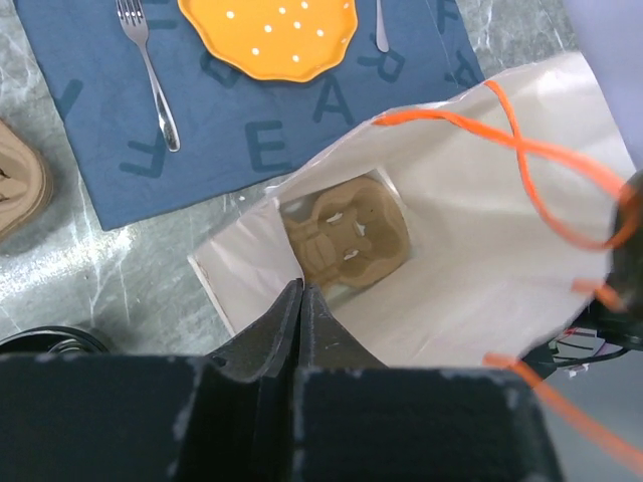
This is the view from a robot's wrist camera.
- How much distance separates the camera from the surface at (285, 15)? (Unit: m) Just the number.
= 0.431
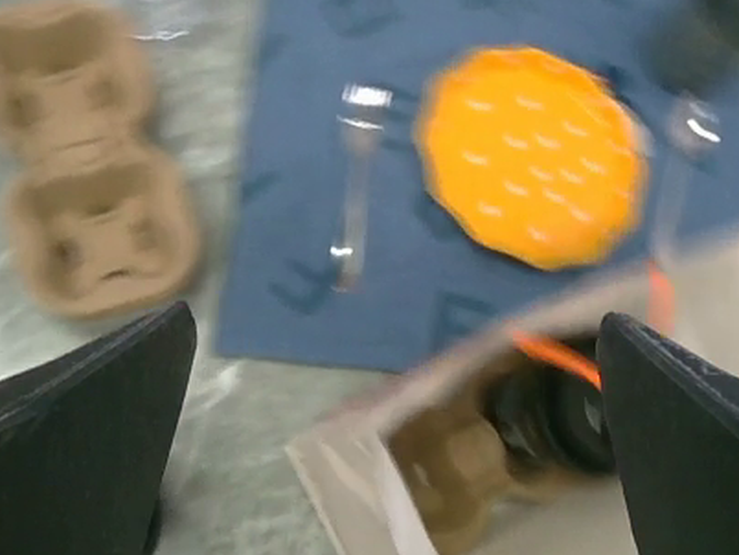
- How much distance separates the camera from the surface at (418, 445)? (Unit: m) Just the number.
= 0.499
